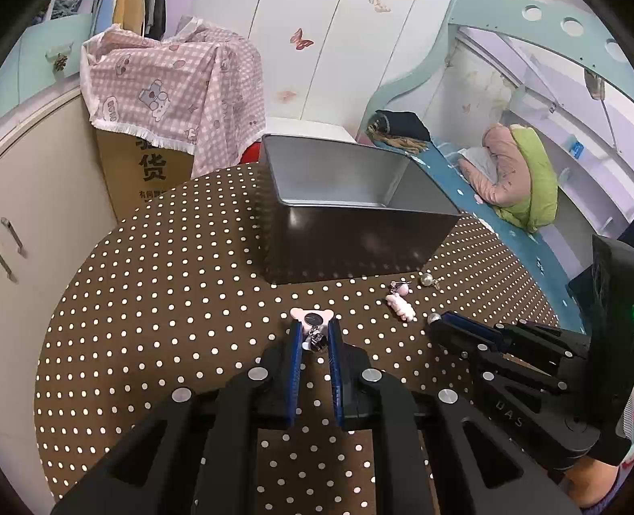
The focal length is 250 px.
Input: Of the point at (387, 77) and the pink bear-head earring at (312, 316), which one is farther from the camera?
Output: The point at (387, 77) is deeper.
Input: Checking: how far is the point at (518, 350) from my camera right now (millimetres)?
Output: About 126 millimetres.
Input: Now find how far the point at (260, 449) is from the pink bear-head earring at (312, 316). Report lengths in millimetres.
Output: Just about 80 millimetres.
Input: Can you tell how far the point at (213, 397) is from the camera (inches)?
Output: Around 2.7 inches.
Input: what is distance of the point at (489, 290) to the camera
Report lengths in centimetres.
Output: It's about 22.7 centimetres away.
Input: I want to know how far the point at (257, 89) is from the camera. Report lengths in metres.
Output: 0.996 metres, roughly.
